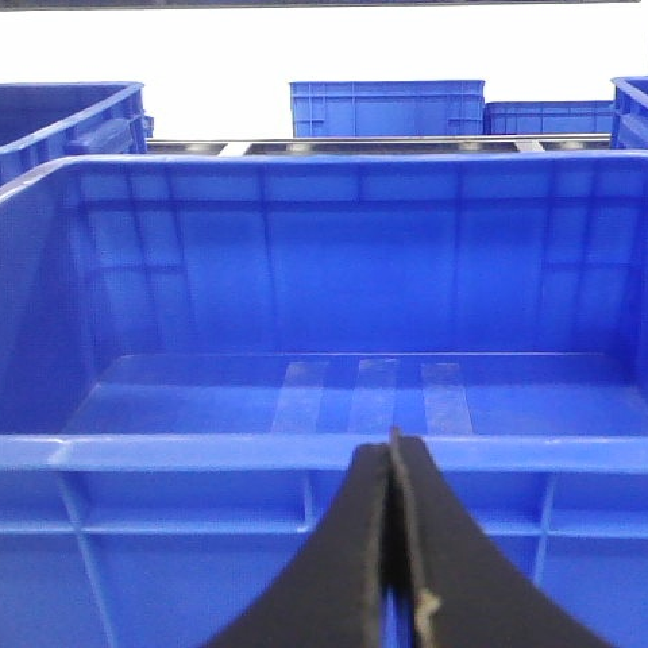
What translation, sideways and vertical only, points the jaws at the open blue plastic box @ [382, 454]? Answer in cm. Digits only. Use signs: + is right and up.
-0.2, +1.2
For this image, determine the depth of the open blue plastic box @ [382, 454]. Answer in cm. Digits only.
10.7
